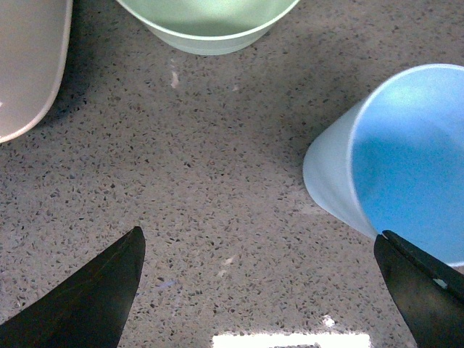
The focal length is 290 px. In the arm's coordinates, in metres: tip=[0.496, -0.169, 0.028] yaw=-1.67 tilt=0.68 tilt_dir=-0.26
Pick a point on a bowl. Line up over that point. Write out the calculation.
Bowl: at (199, 27)
Spot straight below the gripper: (225, 230)
Gap right in the image ≈ -0.023 m
Gap up in the image ≈ 0.130 m
Image right, in the arm's axes = (cos(yaw), sin(yaw)) = (cos(-1.67), sin(-1.67)) = (-0.099, -0.995)
Image up, in the arm's axes = (-sin(yaw), cos(yaw)) = (0.995, -0.099)
Move = gap right * image right + gap up * image up = -0.023 * (-0.099, -0.995) + 0.130 * (0.995, -0.099) = (0.132, 0.010) m
Target = tip + move = (0.496, -0.169) + (0.132, 0.010) = (0.628, -0.159) m
Distance to move = sqrt(0.132^2 + 0.010^2) = 0.132 m
Already lined up (within 0.02 m)? 0.132 >= 0.02, so no
